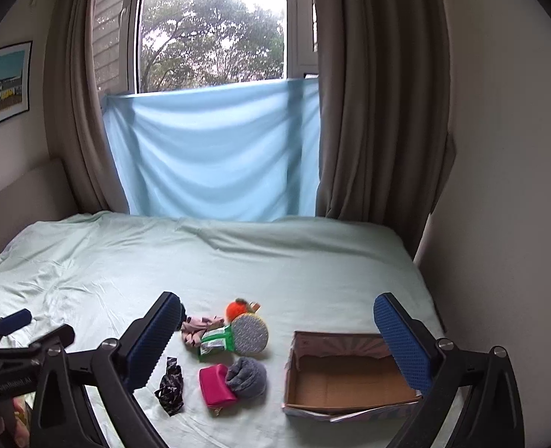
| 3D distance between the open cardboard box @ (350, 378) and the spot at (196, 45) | 134cm. |
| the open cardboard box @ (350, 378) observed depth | 37cm. |
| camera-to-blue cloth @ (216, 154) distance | 99cm. |
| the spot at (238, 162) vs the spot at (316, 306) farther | The spot at (238, 162). |
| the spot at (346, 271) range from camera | 65cm. |
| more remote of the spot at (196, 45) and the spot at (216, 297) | The spot at (196, 45). |
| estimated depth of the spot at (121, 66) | 79cm. |
